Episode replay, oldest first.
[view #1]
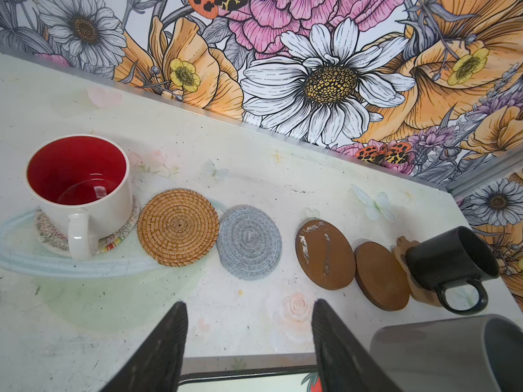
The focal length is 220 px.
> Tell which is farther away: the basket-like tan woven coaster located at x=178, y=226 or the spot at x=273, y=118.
From the camera's viewpoint, the farther of the basket-like tan woven coaster located at x=178, y=226 and the spot at x=273, y=118 is the spot at x=273, y=118.
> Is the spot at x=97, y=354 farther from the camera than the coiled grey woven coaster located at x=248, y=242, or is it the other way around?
Of the two, the spot at x=97, y=354 and the coiled grey woven coaster located at x=248, y=242, the farther is the coiled grey woven coaster located at x=248, y=242.
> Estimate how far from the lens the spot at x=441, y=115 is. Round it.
The distance from the camera to the spot at x=441, y=115 is 0.52 m.
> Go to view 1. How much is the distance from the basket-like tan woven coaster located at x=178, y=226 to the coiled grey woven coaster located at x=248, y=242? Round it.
The Euclidean distance from the basket-like tan woven coaster located at x=178, y=226 to the coiled grey woven coaster located at x=248, y=242 measures 0.10 m.
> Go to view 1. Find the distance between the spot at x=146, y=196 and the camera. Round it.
From the lens, the spot at x=146, y=196 is about 0.31 m away.
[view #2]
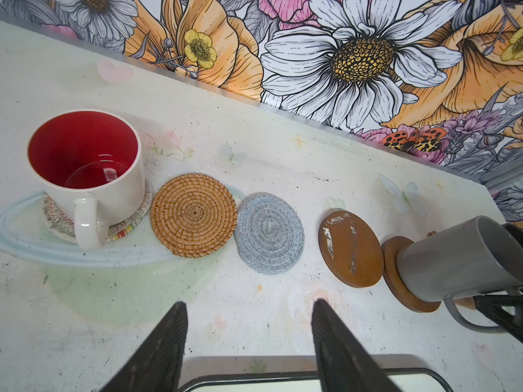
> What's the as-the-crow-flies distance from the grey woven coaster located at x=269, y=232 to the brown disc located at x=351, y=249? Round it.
The distance separating the grey woven coaster located at x=269, y=232 and the brown disc located at x=351, y=249 is roughly 0.13 m.
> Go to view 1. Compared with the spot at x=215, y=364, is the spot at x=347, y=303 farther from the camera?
Yes
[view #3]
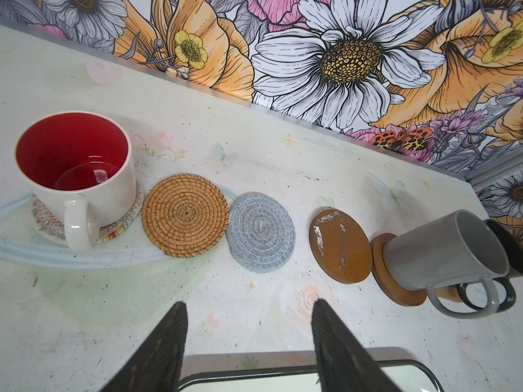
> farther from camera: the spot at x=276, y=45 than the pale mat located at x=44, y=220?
Yes
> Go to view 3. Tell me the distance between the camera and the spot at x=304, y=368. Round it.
The distance from the camera to the spot at x=304, y=368 comes out to 0.24 m.
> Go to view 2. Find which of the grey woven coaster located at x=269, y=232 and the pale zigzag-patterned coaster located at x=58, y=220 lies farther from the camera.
Comparing how far the grey woven coaster located at x=269, y=232 and the pale zigzag-patterned coaster located at x=58, y=220 are from the camera, the farther is the grey woven coaster.
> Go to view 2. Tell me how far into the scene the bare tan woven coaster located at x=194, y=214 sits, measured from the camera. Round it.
The photo places the bare tan woven coaster located at x=194, y=214 at a depth of 0.28 m.
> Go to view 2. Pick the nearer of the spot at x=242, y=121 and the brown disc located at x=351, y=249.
Of the spot at x=242, y=121 and the brown disc located at x=351, y=249, the camera is closer to the brown disc located at x=351, y=249.
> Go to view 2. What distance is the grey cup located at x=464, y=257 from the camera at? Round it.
The depth of the grey cup located at x=464, y=257 is 0.28 m.
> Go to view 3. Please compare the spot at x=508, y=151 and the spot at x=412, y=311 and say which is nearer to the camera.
Looking at the spot at x=508, y=151 and the spot at x=412, y=311, what sits nearer the lens is the spot at x=412, y=311.
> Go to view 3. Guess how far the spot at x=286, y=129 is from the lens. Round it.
The distance from the camera to the spot at x=286, y=129 is 0.45 m.
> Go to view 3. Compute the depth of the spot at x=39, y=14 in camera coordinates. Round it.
Measured from the camera, the spot at x=39, y=14 is 0.33 m away.
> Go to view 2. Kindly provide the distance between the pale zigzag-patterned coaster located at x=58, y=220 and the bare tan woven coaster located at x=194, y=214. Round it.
The pale zigzag-patterned coaster located at x=58, y=220 and the bare tan woven coaster located at x=194, y=214 are 0.14 m apart.
